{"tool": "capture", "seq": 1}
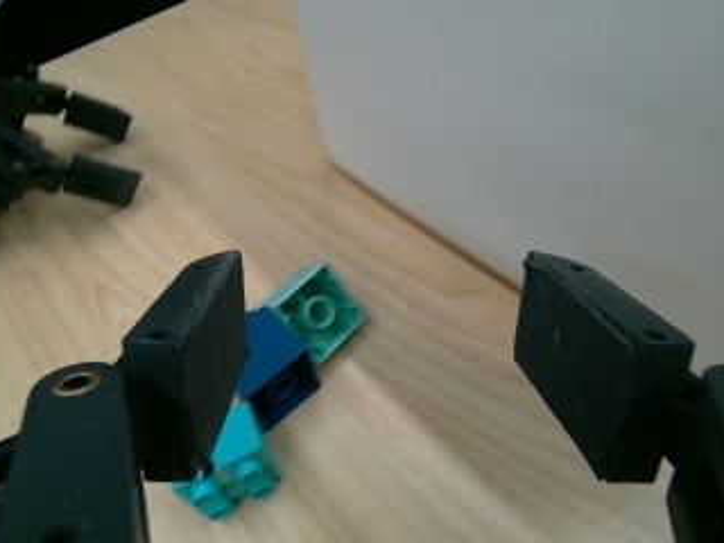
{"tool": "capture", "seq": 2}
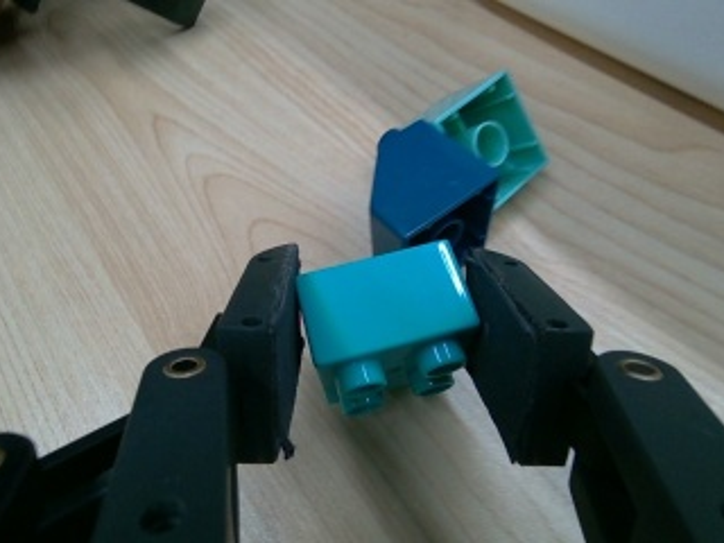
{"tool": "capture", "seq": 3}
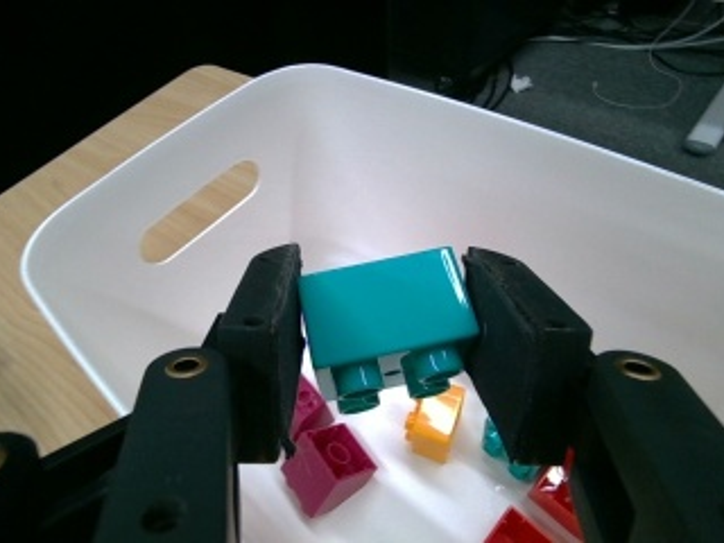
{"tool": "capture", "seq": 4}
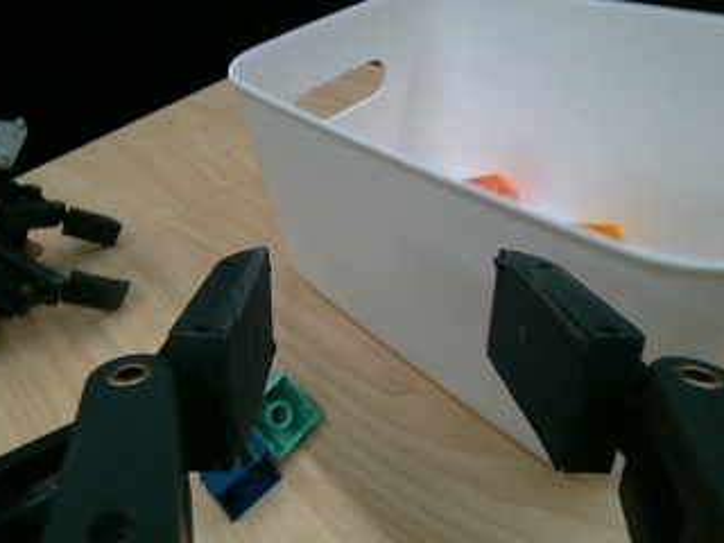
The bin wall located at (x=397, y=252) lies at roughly 218 millimeters from the camera.
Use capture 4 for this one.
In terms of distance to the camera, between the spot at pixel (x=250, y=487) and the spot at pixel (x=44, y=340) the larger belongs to the spot at pixel (x=44, y=340).
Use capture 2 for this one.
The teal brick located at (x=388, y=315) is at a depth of 83 millimeters.
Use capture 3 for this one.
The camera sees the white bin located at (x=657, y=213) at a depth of 190 millimeters.
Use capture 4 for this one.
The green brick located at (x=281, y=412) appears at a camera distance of 256 millimeters.
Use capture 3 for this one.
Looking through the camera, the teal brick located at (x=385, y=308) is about 94 millimeters away.
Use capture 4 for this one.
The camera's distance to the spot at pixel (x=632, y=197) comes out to 310 millimeters.
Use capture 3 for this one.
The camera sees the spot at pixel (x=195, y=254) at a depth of 279 millimeters.
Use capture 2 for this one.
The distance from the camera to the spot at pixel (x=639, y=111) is 176 millimeters.
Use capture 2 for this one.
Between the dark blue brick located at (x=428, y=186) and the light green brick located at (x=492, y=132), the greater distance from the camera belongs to the light green brick.
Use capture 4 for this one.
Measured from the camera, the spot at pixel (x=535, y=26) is 299 millimeters away.
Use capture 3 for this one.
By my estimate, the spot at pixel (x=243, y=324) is 75 millimeters from the camera.
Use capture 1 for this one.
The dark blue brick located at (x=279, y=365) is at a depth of 179 millimeters.
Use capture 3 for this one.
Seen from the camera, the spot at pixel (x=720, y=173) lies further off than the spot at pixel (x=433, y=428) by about 1029 millimeters.
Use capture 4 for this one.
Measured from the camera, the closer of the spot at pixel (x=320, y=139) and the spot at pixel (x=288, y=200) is the spot at pixel (x=320, y=139).
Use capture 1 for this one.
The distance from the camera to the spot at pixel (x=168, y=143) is 344 millimeters.
